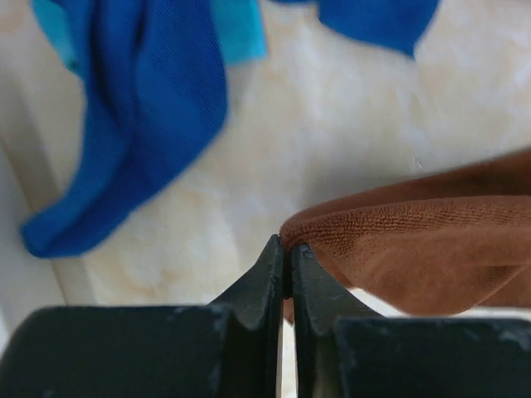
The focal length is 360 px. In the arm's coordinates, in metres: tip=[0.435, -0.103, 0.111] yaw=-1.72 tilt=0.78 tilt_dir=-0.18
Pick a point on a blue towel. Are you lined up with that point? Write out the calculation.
Blue towel: pixel (144, 41)
Spot straight below the gripper: (288, 245)
Gap right in the picture ≈ -0.066 m
Gap up in the picture ≈ 0.091 m
Picture right, in the arm's axes = (cos(yaw), sin(yaw)) = (cos(-1.72), sin(-1.72)) = (-0.149, -0.989)
Picture up, in the arm's axes = (-sin(yaw), cos(yaw)) = (0.989, -0.149)
Move = gap right × picture right + gap up × picture up = -0.066 × (-0.149, -0.989) + 0.091 × (0.989, -0.149) = (0.100, 0.052) m
Goal = tip + move = (0.435, -0.103) + (0.100, 0.052) = (0.535, -0.051) m
Distance to move = √(0.100² + 0.052²) = 0.113 m
Lined up (within 0.02 m)? 0.113 ≥ 0.02, so no
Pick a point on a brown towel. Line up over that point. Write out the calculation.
Brown towel: pixel (504, 232)
Spot straight below the gripper: (288, 245)
Gap right in the picture ≈ 0.135 m
Gap up in the picture ≈ -0.008 m, after correcting for the viewing angle (in raw pixels, the point is above the landing spot)
Picture right, in the arm's axes = (cos(yaw), sin(yaw)) = (cos(-1.72), sin(-1.72)) = (-0.149, -0.989)
Picture up, in the arm's axes = (-sin(yaw), cos(yaw)) = (0.989, -0.149)
Move = gap right × picture right + gap up × picture up = 0.135 × (-0.149, -0.989) + (-0.008) × (0.989, -0.149) = (-0.028, -0.132) m
Goal = tip + move = (0.435, -0.103) + (-0.028, -0.132) = (0.407, -0.235) m
Distance to move = √((-0.028)² + (-0.132)²) = 0.135 m
Already lined up (within 0.02 m)? 0.135 ≥ 0.02, so no
